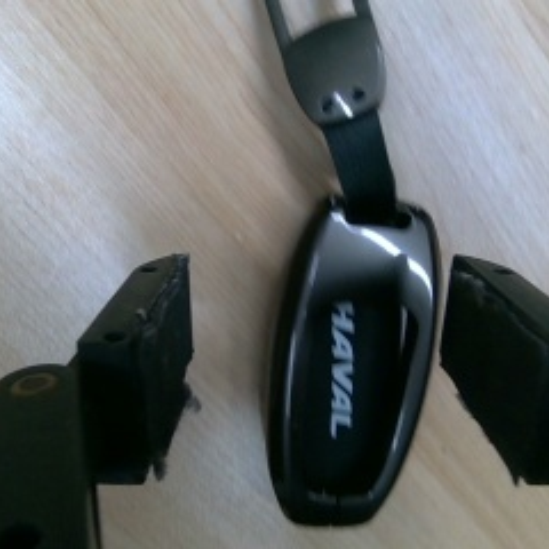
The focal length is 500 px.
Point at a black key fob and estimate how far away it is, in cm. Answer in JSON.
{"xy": [357, 316], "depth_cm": 11.7}
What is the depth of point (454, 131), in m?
0.127
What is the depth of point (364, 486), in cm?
12.7
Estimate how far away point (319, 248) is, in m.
0.114
